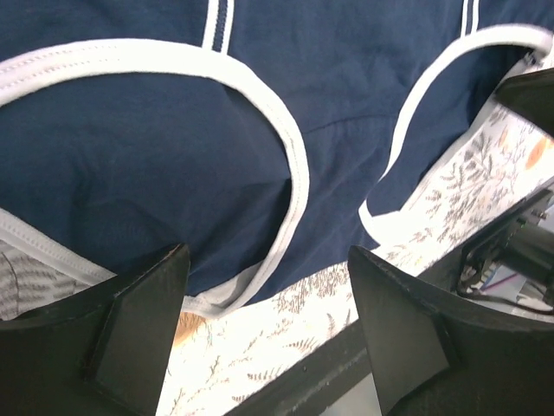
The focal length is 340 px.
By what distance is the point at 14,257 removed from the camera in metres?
0.113

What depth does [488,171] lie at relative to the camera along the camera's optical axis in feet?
1.012

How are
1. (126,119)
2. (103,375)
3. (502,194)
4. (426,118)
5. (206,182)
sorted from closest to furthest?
(103,375)
(126,119)
(206,182)
(426,118)
(502,194)

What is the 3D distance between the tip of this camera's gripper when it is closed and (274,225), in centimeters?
1.9

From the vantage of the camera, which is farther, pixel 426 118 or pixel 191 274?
pixel 426 118

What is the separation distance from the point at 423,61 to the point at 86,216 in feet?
0.574

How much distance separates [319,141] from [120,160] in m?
0.087

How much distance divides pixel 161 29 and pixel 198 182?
0.052m

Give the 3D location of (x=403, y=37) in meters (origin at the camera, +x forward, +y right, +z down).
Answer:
(0.160, 0.064, -0.082)

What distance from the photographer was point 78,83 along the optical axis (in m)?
0.094

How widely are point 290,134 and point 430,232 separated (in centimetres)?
21.1

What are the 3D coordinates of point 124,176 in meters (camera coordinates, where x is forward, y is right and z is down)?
(0.113, -0.049, -0.012)

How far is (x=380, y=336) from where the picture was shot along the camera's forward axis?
0.106 m

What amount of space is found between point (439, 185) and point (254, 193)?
18.4 centimetres

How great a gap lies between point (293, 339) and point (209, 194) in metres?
0.153

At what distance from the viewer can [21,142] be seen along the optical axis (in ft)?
0.304

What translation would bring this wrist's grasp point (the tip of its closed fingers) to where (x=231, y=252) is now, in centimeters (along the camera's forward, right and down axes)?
(1.0, -1.7, 0.1)

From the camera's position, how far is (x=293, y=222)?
0.165m

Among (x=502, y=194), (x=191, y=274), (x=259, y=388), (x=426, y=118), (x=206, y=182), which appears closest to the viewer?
(x=206, y=182)

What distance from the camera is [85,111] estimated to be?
0.321 ft

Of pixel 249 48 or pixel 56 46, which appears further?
pixel 249 48

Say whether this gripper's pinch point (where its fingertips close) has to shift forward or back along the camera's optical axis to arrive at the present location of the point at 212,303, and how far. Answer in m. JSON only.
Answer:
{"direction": "forward", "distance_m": 0.023}

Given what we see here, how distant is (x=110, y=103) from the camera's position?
0.330 ft

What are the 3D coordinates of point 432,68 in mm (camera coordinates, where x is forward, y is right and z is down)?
(183, 88, -78)

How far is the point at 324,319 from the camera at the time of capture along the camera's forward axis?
10.09 inches

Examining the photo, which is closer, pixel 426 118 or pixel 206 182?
pixel 206 182

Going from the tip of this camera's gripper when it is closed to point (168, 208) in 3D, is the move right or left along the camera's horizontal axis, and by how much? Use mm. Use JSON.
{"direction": "left", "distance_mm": 37}
